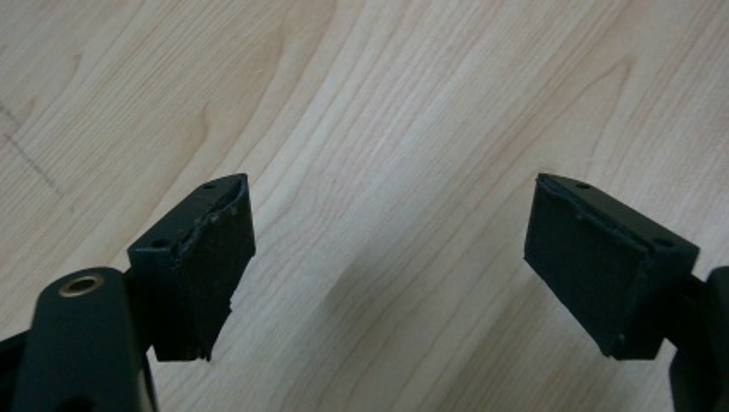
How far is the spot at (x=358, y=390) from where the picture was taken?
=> 11.4 centimetres
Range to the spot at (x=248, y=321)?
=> 12.9 centimetres
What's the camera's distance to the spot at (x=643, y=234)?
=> 6.5 centimetres
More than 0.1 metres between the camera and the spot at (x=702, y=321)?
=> no
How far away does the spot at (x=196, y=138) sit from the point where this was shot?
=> 16.1 centimetres
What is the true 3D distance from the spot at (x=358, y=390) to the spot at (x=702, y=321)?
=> 8.7 centimetres
